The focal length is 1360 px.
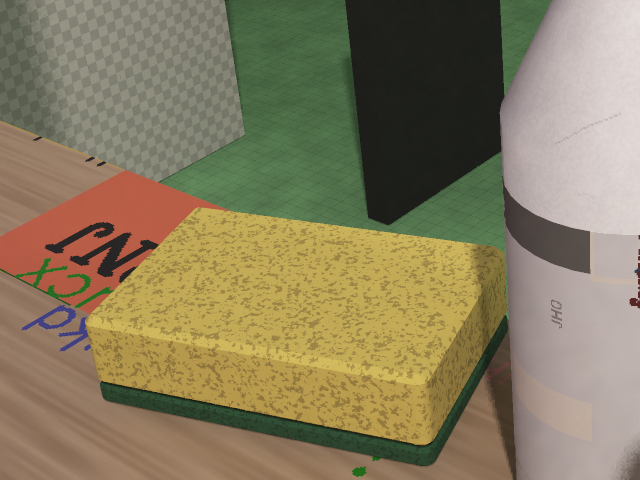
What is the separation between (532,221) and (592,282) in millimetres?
18

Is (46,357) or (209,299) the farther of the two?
(46,357)

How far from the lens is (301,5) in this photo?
7.804 feet

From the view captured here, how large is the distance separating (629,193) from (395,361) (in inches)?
3.89

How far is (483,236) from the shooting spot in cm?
164.2

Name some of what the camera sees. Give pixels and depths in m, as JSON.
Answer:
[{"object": "sponge", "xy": [305, 331], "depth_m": 0.361}]

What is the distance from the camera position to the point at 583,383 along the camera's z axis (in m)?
0.292

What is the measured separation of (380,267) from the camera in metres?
0.385

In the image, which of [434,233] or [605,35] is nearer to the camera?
[605,35]

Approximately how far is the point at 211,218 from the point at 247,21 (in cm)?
195.8

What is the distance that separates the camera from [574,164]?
266mm

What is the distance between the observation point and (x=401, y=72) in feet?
5.300

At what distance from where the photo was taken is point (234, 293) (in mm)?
381

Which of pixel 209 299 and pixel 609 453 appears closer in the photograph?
pixel 609 453

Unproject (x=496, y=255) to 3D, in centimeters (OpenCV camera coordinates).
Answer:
(5.0, 0.4, 38.4)

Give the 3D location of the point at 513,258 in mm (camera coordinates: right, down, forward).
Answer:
(42, 4, 296)

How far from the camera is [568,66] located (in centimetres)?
26.6

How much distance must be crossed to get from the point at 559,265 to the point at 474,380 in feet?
0.330
